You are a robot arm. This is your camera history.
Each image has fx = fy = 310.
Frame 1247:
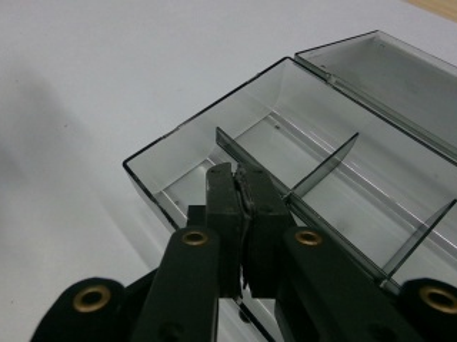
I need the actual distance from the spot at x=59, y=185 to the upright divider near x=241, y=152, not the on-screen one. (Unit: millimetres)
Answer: They're about 122 millimeters apart.
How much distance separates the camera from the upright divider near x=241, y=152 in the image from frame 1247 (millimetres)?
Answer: Looks like 185 millimeters.
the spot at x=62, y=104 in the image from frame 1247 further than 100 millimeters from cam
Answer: yes
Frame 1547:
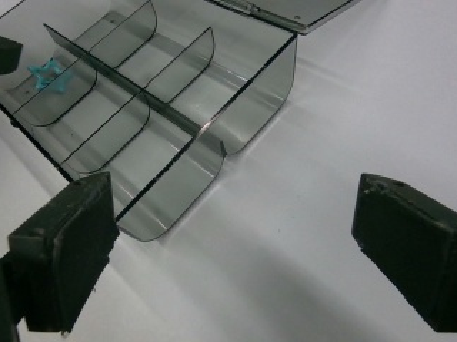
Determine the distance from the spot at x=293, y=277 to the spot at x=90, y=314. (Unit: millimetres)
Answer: Approximately 99 millimeters.
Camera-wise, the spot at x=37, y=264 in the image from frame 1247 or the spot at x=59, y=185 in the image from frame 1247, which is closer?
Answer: Going with the spot at x=37, y=264 in the image from frame 1247.
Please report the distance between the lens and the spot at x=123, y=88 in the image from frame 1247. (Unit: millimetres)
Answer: Its depth is about 246 millimeters.
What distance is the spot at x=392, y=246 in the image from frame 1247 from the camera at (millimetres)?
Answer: It's roughly 176 millimeters from the lens.
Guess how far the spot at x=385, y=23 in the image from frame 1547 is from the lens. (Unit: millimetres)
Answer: It's 205 millimeters away.
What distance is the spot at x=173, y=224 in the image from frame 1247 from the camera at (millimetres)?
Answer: It's 134 millimeters away.
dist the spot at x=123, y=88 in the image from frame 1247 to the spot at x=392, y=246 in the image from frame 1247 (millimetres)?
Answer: approx 217 millimeters
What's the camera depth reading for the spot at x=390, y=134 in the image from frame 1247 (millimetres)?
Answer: Close to 174 millimeters.
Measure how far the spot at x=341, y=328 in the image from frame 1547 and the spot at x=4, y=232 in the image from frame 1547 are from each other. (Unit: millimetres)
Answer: Around 185 millimeters, point to point.
